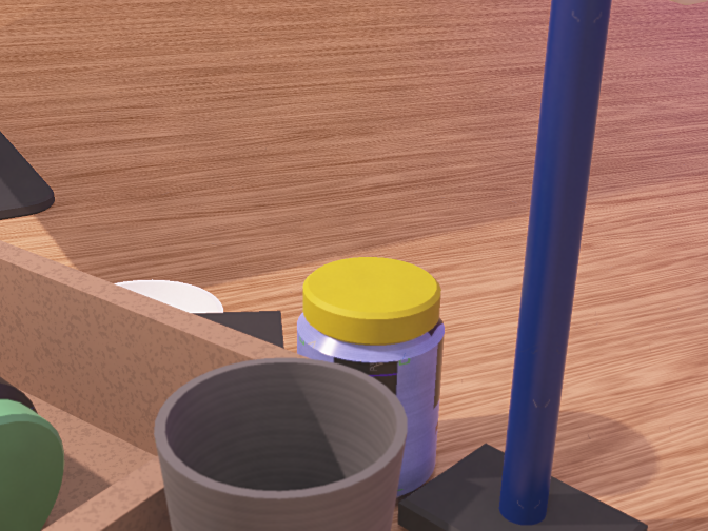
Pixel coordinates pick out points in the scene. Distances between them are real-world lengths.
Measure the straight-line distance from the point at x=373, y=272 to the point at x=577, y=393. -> In the real scene, the point at x=373, y=272 and the point at x=577, y=393 are separated by 157 millimetres, point to point.
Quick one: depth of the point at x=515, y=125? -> The estimated depth of the point at x=515, y=125 from the camera is 973 millimetres.
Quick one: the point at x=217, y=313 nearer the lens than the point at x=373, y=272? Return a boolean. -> false
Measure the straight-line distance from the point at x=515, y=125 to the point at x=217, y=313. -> A straight line from the point at x=515, y=125 to the point at x=217, y=313 would be 553 millimetres long.
